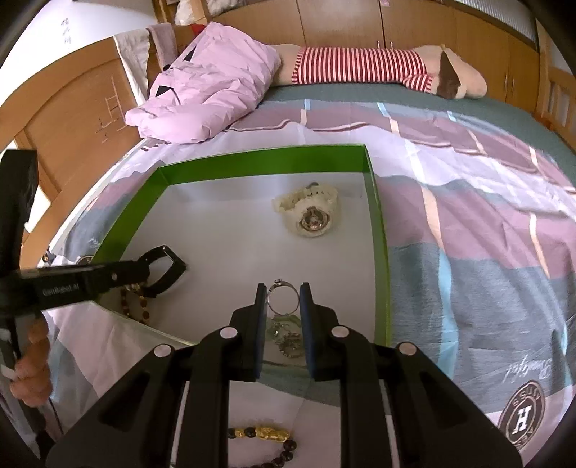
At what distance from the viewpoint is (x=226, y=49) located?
49.9 centimetres

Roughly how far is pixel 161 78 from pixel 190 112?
0.747ft

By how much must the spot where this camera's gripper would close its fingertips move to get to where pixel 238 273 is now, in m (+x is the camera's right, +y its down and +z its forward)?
(-0.047, 0.002, 0.082)

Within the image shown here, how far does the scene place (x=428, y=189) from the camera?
23.3 cm

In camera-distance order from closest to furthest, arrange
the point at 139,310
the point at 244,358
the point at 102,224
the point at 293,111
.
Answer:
the point at 244,358 → the point at 139,310 → the point at 102,224 → the point at 293,111

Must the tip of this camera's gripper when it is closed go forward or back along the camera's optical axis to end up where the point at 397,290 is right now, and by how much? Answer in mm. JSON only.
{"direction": "forward", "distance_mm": 37}

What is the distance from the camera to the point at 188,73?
0.42 meters

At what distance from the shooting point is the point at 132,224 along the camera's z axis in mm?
226

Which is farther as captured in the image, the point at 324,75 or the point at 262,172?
the point at 324,75

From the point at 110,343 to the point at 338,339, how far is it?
25.9 centimetres

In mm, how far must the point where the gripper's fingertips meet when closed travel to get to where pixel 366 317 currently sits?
76

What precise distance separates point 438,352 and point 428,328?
2.2cm

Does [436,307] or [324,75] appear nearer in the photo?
[436,307]

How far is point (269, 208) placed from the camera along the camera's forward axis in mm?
263

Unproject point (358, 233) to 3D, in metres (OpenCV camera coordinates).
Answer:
(0.074, -0.001, 0.215)

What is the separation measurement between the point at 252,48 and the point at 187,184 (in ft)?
1.94

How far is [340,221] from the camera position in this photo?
22.9cm

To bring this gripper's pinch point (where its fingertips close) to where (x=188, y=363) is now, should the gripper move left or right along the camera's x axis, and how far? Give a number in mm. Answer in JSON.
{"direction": "left", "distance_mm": 34}

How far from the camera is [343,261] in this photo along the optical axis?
198 mm

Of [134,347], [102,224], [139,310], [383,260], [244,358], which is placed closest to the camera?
[244,358]

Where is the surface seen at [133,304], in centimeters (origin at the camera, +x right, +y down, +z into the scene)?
(-17.4, 8.1, 20.1)

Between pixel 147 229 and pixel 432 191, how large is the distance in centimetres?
36.9

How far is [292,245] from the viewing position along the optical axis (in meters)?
0.22

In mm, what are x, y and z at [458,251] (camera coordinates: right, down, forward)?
(174, 17, 173)

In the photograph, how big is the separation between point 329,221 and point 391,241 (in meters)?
0.07

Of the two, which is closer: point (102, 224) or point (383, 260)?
point (383, 260)

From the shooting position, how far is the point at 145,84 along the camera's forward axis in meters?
0.52
